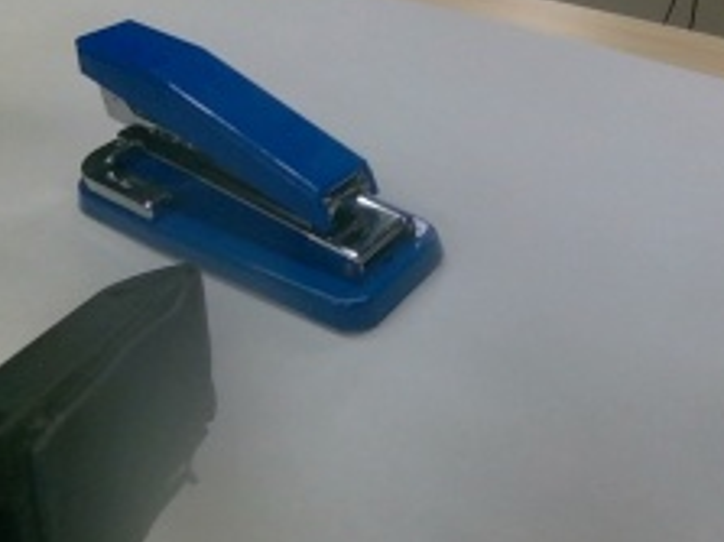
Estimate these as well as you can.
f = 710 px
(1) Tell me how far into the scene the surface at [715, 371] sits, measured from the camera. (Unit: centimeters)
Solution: ~18.6 centimeters
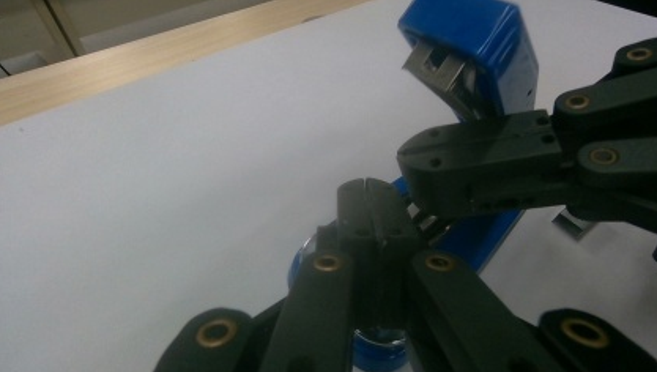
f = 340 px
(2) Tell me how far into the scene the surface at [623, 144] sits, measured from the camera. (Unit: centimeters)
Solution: ~7.6 centimeters
